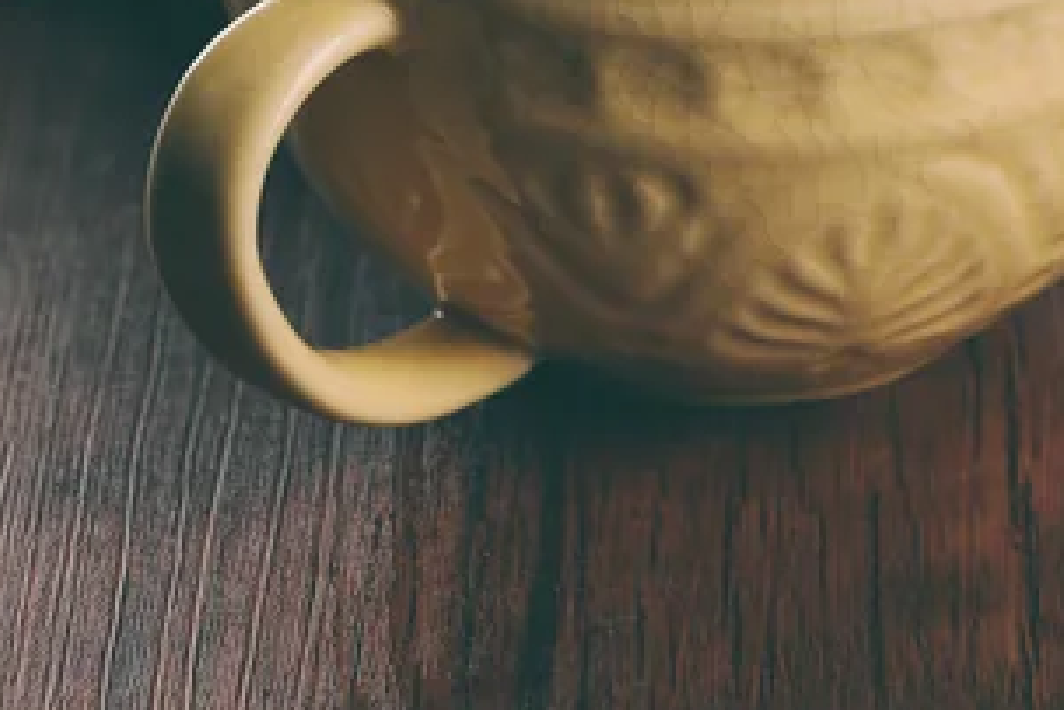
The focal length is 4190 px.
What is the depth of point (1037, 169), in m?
0.387
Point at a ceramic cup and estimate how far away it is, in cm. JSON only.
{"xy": [666, 68], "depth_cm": 37.2}
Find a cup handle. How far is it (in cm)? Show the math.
Position in the image: (229, 222)
Endpoints: (222, 33), (369, 424)
Span in pixels = sqrt((369 - 222)^2 + (424 - 33)^2) = 418 px
Actual span: about 3.7 cm
Depth = focal length * actual span / span in pixels = 4190 * 3.7 / 418 = 37.1 cm
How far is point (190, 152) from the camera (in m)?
0.370
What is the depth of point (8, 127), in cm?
46.6
